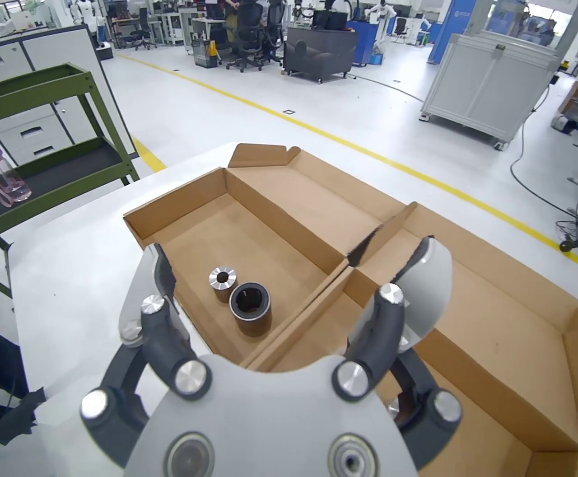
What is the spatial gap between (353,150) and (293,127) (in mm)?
684

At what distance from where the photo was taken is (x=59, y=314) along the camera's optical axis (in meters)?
0.328

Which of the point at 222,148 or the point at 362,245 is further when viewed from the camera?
the point at 222,148

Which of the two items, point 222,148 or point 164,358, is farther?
point 222,148

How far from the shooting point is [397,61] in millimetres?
4214

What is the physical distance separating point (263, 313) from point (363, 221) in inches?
10.90

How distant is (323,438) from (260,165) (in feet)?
1.699

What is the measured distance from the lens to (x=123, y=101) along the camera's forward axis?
2.804m

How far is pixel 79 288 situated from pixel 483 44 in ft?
9.414

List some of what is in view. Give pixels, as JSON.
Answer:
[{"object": "sleeve", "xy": [252, 311]}]

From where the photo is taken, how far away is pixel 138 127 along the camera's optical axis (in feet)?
7.357

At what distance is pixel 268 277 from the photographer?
36.4 cm

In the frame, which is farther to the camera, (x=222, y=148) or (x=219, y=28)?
(x=219, y=28)

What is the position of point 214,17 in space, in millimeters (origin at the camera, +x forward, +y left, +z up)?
(3495, 1105, 3695)

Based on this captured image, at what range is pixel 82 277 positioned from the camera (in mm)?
370

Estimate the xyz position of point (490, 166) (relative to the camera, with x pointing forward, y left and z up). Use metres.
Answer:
(1.675, -1.788, 0.548)

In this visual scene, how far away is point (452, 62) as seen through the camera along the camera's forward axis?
1.759 meters

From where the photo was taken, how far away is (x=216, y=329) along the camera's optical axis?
0.310m
